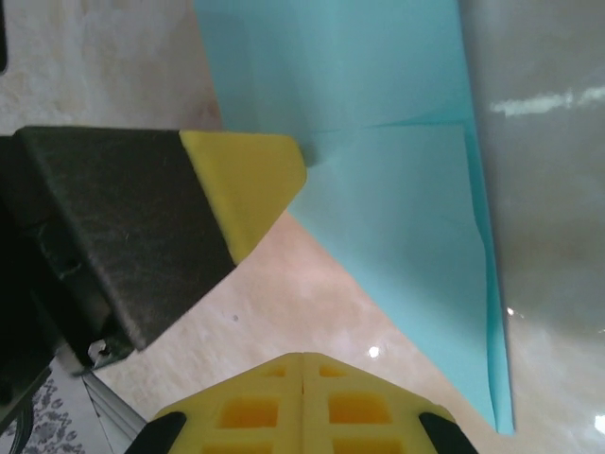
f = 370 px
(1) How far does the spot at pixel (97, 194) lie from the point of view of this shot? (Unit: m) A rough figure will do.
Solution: That's 0.08 m.
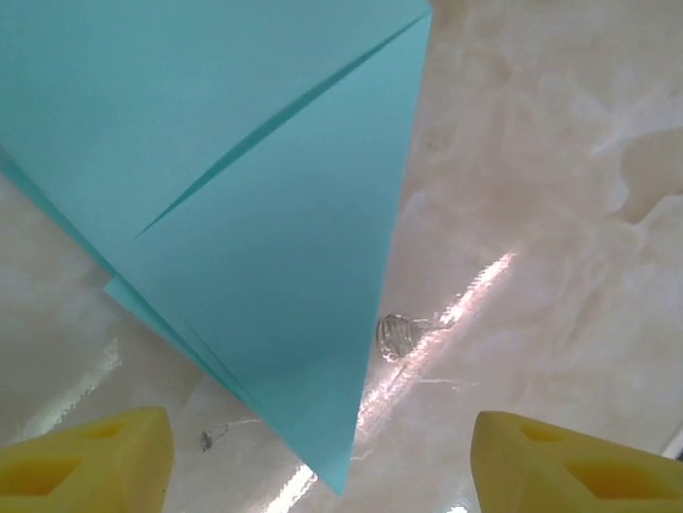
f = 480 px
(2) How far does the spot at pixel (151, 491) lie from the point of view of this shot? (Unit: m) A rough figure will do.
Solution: That's 0.08 m.
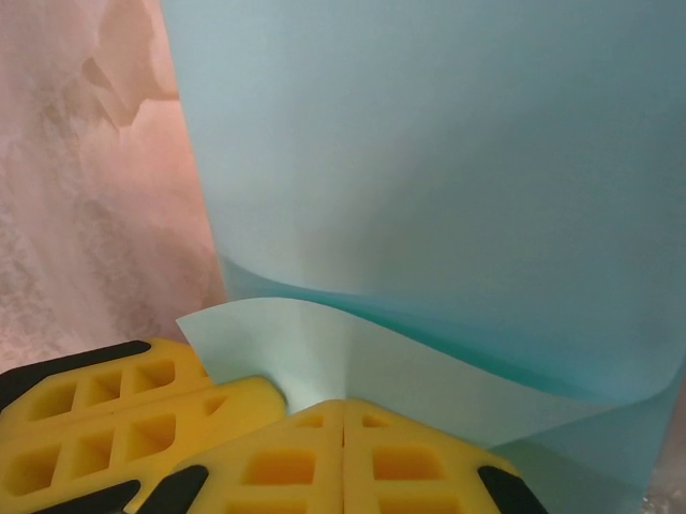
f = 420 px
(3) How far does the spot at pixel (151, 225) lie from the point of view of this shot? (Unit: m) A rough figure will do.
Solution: That's 0.13 m.
